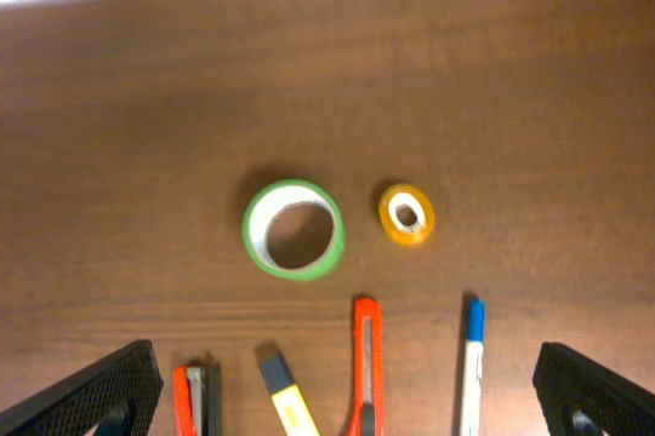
right or left: where does the blue-and-white pen located at [472, 361] have to go to get to the yellow highlighter located at [282, 386]?
A. right
B. left
B. left
Would a 10 cm forward shift leave the gripper's fingertips beyond the blue-and-white pen located at [472, 361]?
A. Yes
B. No
B. No
Considering only down and up in the image, which one brings the gripper closer to the yellow highlighter located at [282, 386]?
A. down
B. up
A. down
To widen the gap from the blue-and-white pen located at [472, 361], which vertical direction should the gripper move in the picture?
A. up
B. down
A. up
